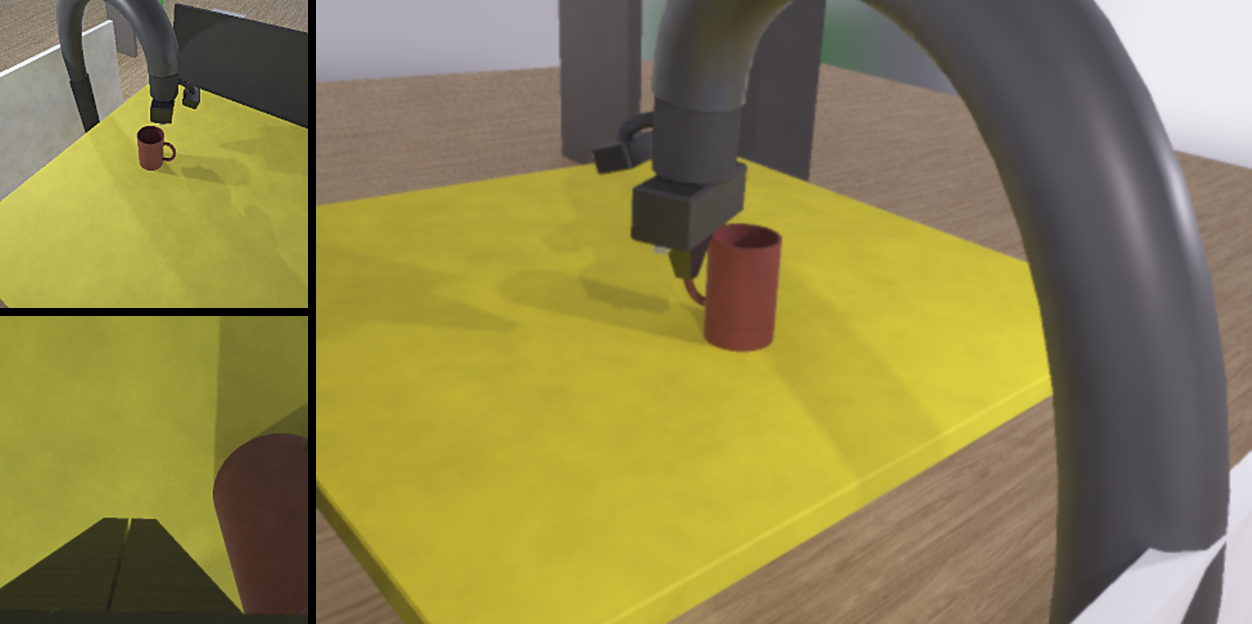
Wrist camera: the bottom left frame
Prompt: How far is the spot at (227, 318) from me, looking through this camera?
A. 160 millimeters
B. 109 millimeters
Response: A.

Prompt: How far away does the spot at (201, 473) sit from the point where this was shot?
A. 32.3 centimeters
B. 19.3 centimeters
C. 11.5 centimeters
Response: B.

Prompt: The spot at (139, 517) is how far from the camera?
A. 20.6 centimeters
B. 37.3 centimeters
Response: A.

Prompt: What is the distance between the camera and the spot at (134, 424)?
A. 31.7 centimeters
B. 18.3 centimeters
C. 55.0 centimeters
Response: B.

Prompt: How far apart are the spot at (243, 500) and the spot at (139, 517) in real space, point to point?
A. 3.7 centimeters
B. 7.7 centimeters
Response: B.

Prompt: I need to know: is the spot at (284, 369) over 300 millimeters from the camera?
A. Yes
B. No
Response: B.

